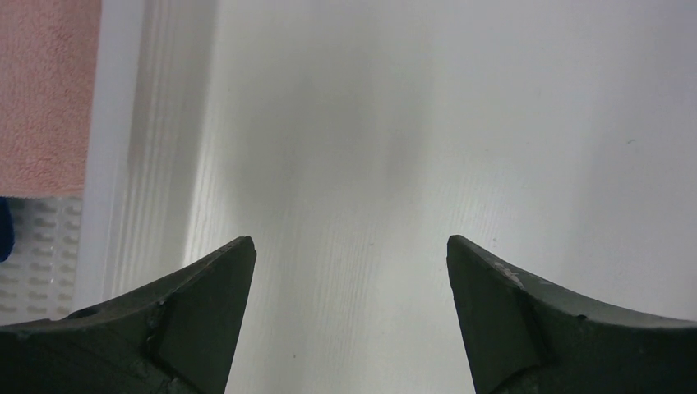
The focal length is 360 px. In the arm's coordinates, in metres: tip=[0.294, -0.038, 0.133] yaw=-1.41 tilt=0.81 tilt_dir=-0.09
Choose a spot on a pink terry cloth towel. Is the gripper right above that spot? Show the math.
Pink terry cloth towel: at (41, 90)
Going straight down, the gripper lands at: (308, 206)
Offset right in the picture ~ -0.125 m
Offset up in the picture ~ 0.065 m
Picture right, in the arm's axes = (cos(yaw), sin(yaw)) = (cos(-1.41), sin(-1.41)) = (0.160, -0.987)
Picture up, in the arm's axes = (-sin(yaw), cos(yaw)) = (0.987, 0.160)
Move = offset right * picture right + offset up * picture up = -0.125 * (0.160, -0.987) + 0.065 * (0.987, 0.160) = (0.044, 0.134) m
New position = tip + move = (0.294, -0.038) + (0.044, 0.134) = (0.338, 0.096) m
Distance to move = sqrt(0.044**2 + 0.134**2) = 0.141 m
Lined up (within 0.02 m)? 0.141 >= 0.02, so no
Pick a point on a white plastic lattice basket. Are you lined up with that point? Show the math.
White plastic lattice basket: at (41, 263)
Going straight down, the gripper lands at: (308, 206)
Offset right in the picture ~ -0.171 m
Offset up in the picture ~ -0.029 m
Picture right, in the arm's axes = (cos(yaw), sin(yaw)) = (cos(-1.41), sin(-1.41)) = (0.160, -0.987)
Picture up, in the arm's axes = (-sin(yaw), cos(yaw)) = (0.987, 0.160)
Move = offset right * picture right + offset up * picture up = -0.171 * (0.160, -0.987) + (-0.029) * (0.987, 0.160) = (-0.056, 0.164) m
New position = tip + move = (0.294, -0.038) + (-0.056, 0.164) = (0.238, 0.126) m
Distance to move = sqrt((-0.056)**2 + 0.164**2) = 0.173 m
Lined up (within 0.02 m)? 0.173 >= 0.02, so no
